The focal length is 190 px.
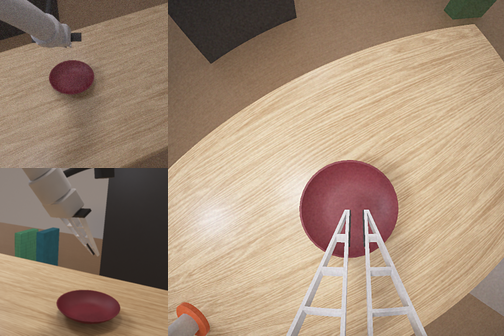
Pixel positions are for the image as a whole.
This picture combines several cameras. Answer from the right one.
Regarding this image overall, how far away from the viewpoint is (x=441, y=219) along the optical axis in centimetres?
29.6

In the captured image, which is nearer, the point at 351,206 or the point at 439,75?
the point at 351,206

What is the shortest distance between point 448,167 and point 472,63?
0.919ft

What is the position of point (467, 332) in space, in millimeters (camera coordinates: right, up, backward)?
(1269, -1680, -1093)

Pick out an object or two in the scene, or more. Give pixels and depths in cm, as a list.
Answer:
- bowl [347, 193]: 29.3 cm

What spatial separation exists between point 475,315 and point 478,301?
0.628ft

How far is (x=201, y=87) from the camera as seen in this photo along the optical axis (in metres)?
1.255

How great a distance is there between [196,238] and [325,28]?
1667mm

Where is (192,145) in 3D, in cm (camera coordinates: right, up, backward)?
(-113.4, 17.4, -121.2)

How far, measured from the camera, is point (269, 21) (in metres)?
1.220

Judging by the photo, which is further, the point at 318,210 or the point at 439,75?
the point at 439,75

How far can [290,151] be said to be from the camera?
0.301m

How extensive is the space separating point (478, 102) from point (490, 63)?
16.1 centimetres

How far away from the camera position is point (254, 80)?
1.265 metres

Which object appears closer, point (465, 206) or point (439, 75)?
point (465, 206)

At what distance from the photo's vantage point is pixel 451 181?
0.303 m

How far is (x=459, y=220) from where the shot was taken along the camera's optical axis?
11.67 inches

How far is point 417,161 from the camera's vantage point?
0.999 ft
